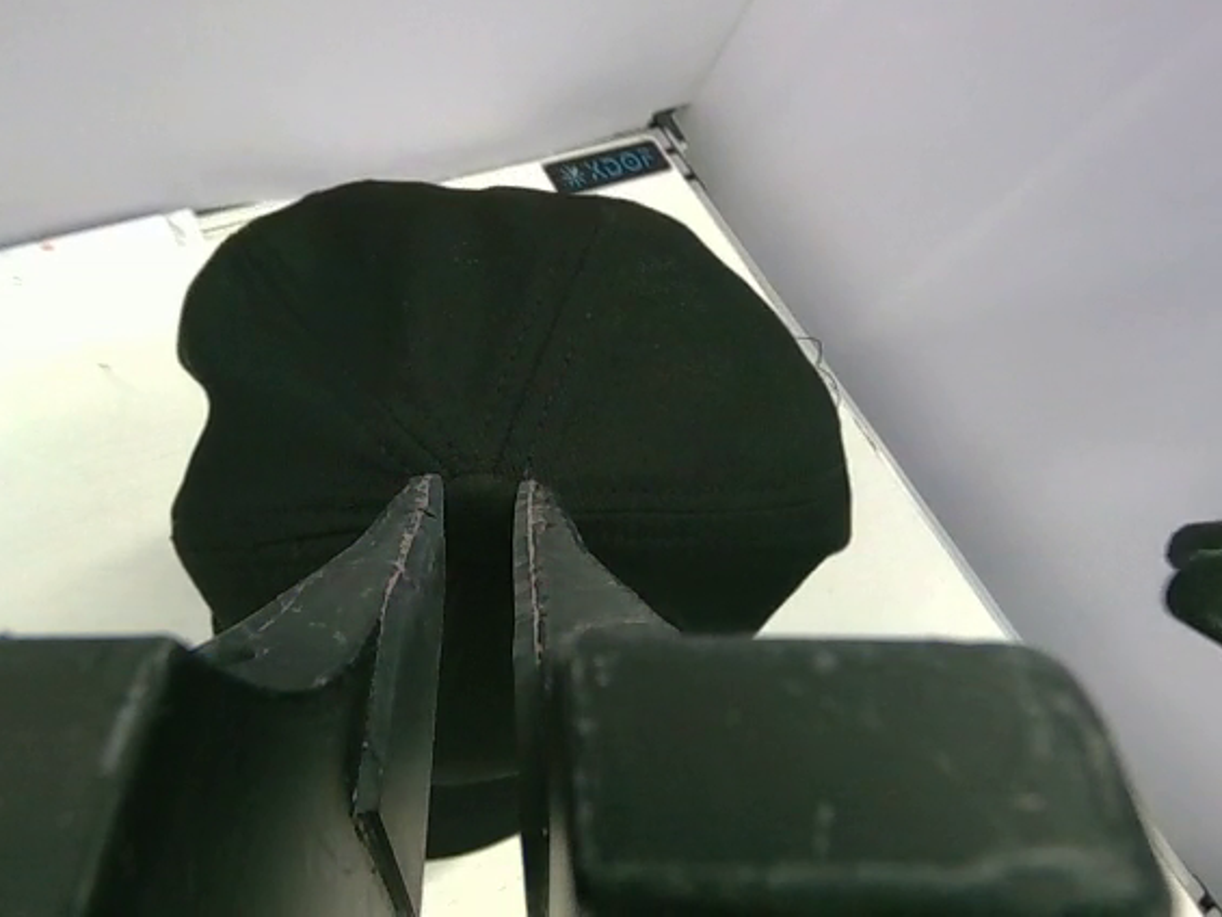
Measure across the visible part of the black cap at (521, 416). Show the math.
Physical size ≈ 13.6 cm
Opposite edges: (206, 601), (745, 285)
Size in the image = √((745 - 206)² + (601 - 285)²) = 625 px
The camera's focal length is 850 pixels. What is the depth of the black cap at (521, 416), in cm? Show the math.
Distance = focal length · physical size / size in the image = 850 · 13.6 / 625 = 18.5 cm
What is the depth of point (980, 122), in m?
0.522
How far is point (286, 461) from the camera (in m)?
0.162
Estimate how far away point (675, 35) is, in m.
0.634
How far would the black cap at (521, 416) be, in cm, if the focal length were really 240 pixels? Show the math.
Distance = focal length · physical size / size in the image = 240 · 13.6 / 625 = 5.2 cm
